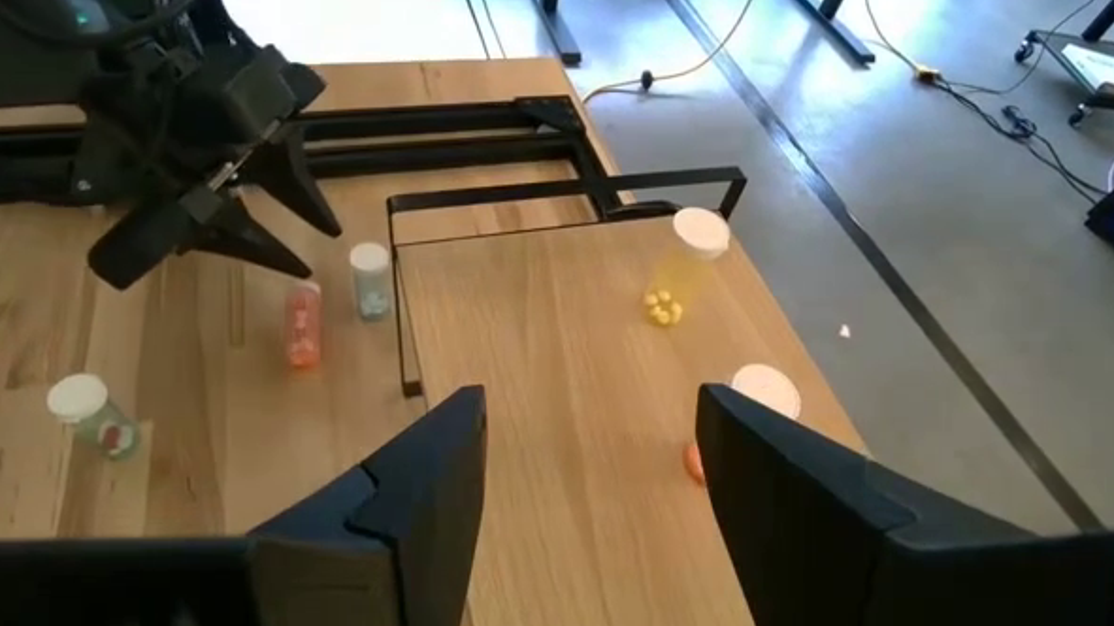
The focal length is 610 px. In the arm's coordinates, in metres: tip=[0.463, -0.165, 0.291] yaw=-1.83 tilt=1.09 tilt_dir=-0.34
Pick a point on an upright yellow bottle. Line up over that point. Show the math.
Upright yellow bottle: pixel (685, 264)
Going straight down, the gripper lands at: (513, 623)
Gap right in the picture ≈ 0.069 m
Gap up in the picture ≈ 0.141 m
Picture right, in the arm's axes = (cos(yaw), sin(yaw)) = (cos(-1.83), sin(-1.83)) = (-0.256, -0.967)
Picture up, in the arm's axes = (-sin(yaw), cos(yaw)) = (0.967, -0.256)
Move = gap right * picture right + gap up * picture up = 0.069 * (-0.256, -0.967) + 0.141 * (0.967, -0.256) = (0.119, -0.103) m
Target = tip + move = (0.463, -0.165) + (0.119, -0.103) = (0.582, -0.268) m
Length of the move = sqrt(0.119^2 + (-0.103)^2) = 0.157 m
Lined up to begin with (within 0.02 m)? 0.157 >= 0.02, so no
